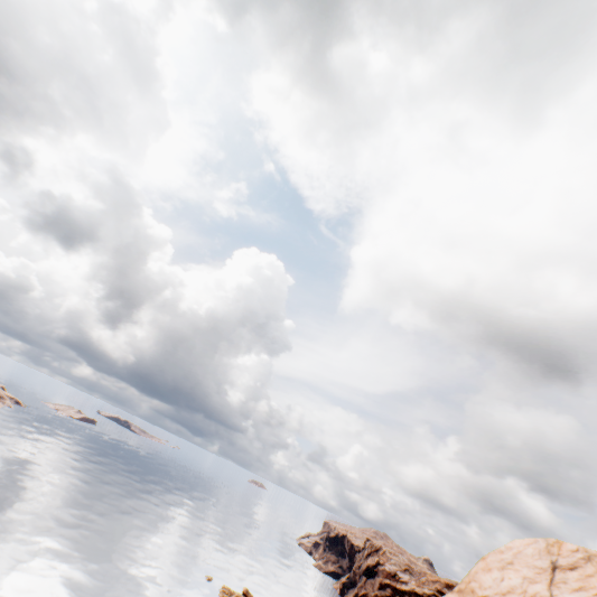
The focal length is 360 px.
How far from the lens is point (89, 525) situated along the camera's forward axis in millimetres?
60499

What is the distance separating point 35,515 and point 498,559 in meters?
66.1

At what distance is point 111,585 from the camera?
1811 inches

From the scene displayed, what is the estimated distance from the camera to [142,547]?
6291cm

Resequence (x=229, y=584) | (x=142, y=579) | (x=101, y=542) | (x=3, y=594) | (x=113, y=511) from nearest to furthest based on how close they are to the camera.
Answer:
1. (x=3, y=594)
2. (x=142, y=579)
3. (x=101, y=542)
4. (x=229, y=584)
5. (x=113, y=511)

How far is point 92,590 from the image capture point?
42716 millimetres

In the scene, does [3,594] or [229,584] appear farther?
[229,584]

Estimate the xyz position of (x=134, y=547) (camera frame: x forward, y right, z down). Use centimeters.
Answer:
(6124, -2947, 4429)

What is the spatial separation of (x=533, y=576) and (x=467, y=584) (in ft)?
23.5

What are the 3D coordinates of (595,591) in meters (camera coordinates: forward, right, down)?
(32.91, 25.48, 25.63)

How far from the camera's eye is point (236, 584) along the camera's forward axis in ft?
221

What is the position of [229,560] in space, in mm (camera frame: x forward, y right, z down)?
(78457, -16119, 58652)

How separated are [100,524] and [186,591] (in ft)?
70.3

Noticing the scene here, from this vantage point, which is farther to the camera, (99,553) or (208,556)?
(208,556)

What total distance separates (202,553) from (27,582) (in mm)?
43576

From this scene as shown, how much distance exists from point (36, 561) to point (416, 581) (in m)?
75.7

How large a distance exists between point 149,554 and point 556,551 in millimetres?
60508

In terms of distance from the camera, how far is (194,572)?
2476 inches

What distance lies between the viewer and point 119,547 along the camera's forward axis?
191 ft

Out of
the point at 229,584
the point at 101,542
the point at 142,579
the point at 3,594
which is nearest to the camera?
the point at 3,594

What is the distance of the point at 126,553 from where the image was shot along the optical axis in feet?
187

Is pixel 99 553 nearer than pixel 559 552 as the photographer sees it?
No

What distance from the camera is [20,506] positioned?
180 feet
